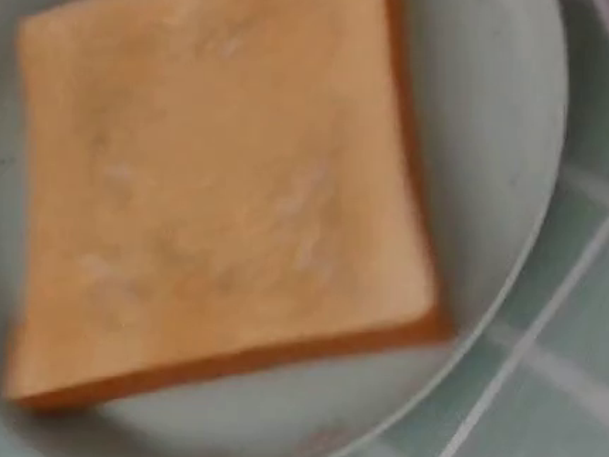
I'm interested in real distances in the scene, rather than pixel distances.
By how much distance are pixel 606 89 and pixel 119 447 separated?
15.4 cm

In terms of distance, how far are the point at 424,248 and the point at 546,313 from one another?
0.033 meters

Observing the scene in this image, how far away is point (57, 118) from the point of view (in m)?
0.368

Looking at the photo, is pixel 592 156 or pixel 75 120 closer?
pixel 592 156

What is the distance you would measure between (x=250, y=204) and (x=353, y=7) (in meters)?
0.059

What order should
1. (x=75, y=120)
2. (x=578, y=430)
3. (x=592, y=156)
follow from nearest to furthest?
(x=578, y=430) → (x=592, y=156) → (x=75, y=120)

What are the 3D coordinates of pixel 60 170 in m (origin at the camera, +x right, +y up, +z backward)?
(-0.069, 0.017, -0.361)

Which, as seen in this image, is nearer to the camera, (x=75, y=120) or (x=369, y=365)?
(x=369, y=365)

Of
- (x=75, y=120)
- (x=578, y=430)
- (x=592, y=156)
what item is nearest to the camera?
(x=578, y=430)

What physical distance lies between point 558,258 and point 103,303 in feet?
0.385

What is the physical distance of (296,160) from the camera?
1.080 ft

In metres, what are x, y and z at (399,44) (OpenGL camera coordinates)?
(0.024, 0.047, -0.338)

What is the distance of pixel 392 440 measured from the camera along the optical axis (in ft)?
1.037

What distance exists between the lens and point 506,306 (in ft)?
1.039

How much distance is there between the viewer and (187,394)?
0.338 m

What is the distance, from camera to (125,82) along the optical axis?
360mm

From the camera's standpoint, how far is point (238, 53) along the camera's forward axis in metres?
0.348

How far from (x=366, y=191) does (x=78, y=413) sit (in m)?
0.102

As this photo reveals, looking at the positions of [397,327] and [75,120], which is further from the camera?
[75,120]

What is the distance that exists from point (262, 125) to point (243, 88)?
13mm

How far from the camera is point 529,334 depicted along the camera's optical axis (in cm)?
31.2

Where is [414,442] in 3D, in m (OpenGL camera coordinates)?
(0.027, -0.052, -0.314)

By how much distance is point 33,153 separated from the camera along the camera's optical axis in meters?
0.368
